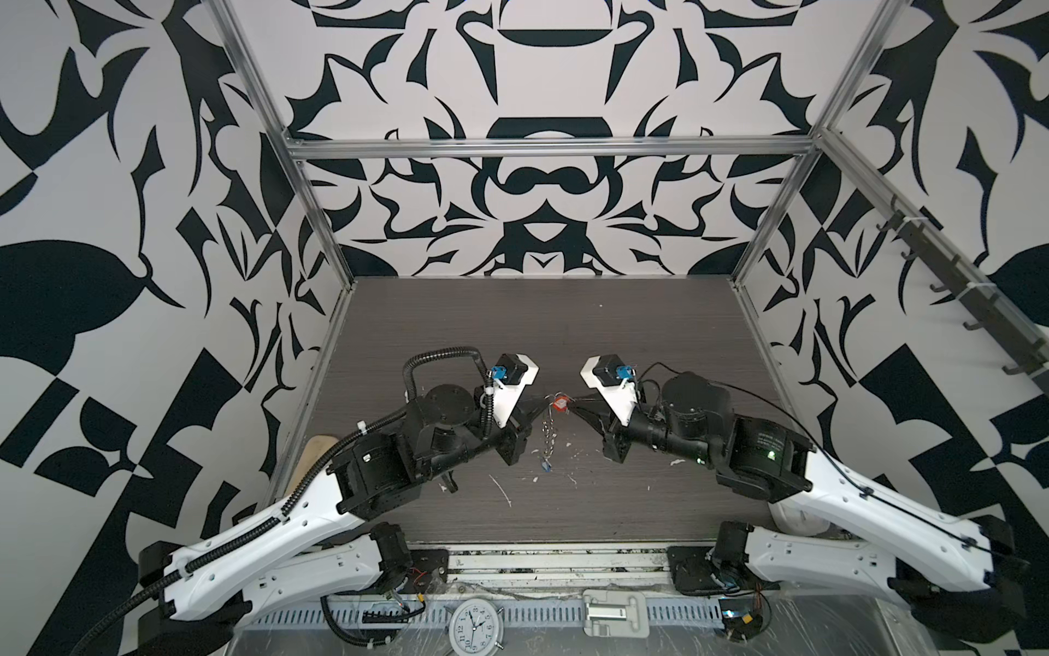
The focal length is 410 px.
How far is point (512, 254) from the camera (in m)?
1.220
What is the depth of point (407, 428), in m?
0.455
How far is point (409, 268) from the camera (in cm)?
125.7
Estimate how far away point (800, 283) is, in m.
1.012
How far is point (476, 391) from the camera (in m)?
0.574
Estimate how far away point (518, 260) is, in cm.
123.3
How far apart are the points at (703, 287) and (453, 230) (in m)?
0.748
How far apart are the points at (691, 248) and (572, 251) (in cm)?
34.6
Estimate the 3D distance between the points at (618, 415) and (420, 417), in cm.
24.7
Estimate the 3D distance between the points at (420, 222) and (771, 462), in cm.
97.7
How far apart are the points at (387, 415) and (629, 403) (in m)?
0.307
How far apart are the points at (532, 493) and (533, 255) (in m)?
0.662
